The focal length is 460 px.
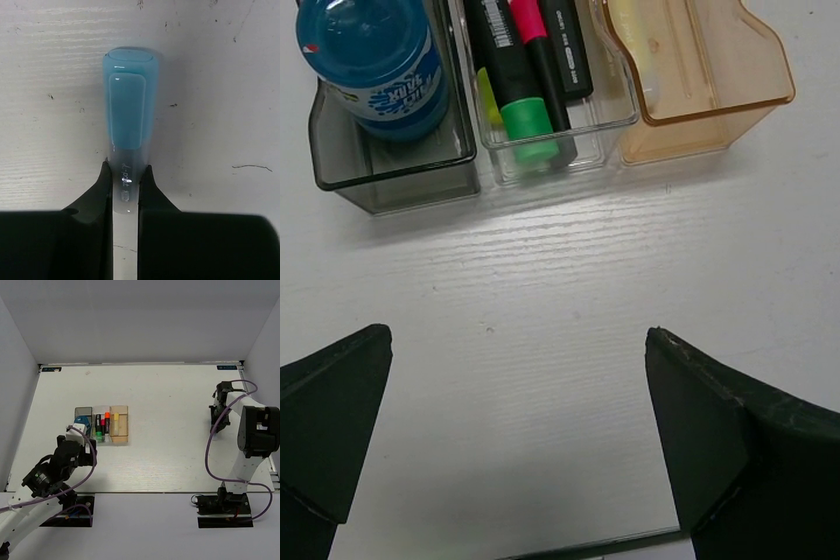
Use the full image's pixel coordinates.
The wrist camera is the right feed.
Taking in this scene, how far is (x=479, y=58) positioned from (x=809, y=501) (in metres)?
0.28

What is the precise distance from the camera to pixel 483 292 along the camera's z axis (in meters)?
0.28

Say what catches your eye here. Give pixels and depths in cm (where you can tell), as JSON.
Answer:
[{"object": "pink cap", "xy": [531, 23], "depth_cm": 27.3}, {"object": "dark grey bin", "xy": [344, 175]}, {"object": "blue roll", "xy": [376, 59], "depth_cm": 21.7}, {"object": "pale yellow stick", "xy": [635, 23], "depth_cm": 30.2}, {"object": "green cap", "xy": [532, 123], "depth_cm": 25.9}, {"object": "tan bin", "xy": [716, 105]}]

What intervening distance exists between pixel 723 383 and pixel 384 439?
0.758ft

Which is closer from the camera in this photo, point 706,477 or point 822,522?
point 822,522

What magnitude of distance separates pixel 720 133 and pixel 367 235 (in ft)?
0.71

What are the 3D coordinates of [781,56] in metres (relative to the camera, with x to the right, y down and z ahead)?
(0.112, -0.113, 0.238)

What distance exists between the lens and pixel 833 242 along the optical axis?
29.9 cm

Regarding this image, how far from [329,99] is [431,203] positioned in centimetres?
8.0

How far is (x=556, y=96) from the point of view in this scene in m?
0.27

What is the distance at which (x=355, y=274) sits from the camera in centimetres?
27.5

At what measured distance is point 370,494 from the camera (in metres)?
0.26

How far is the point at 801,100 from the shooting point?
308 mm

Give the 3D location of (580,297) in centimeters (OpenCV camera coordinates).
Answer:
(1.2, 1.1, 28.4)

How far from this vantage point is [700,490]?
0.10m

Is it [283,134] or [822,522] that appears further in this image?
[283,134]

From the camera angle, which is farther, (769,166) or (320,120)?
(769,166)

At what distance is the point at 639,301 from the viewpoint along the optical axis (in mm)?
286
